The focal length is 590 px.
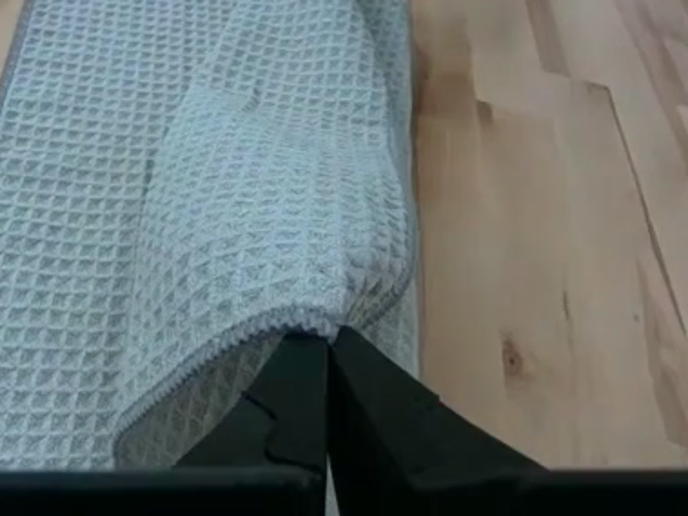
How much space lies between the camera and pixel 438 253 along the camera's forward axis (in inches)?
10.23

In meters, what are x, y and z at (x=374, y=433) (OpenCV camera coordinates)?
(0.003, 0.021, 0.070)

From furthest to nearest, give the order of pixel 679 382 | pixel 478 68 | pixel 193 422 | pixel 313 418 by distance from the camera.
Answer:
pixel 478 68, pixel 679 382, pixel 193 422, pixel 313 418

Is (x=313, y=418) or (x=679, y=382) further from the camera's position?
(x=679, y=382)

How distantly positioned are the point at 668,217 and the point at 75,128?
29.1cm

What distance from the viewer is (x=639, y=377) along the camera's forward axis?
253 mm

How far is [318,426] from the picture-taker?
0.069 metres

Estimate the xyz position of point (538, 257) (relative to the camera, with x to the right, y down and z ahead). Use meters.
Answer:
(0.085, -0.001, 0.275)

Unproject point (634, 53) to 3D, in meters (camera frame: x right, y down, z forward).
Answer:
(0.187, -0.134, 0.405)

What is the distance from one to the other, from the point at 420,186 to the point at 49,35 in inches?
7.57

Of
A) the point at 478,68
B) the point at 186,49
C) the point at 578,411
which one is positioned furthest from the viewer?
the point at 478,68

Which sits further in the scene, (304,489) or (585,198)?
(585,198)

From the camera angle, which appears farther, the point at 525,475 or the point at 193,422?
the point at 193,422

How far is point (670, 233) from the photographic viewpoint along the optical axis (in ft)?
1.018

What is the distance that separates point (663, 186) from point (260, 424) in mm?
322

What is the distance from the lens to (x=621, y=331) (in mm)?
264

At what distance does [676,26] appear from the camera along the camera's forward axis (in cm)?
44.3

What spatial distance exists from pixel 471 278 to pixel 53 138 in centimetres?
18.6

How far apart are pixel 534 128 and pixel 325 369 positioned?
0.909 feet

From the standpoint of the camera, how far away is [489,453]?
64 millimetres

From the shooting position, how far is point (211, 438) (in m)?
0.064

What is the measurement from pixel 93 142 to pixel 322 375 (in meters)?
0.196

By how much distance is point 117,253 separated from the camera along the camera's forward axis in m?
0.213
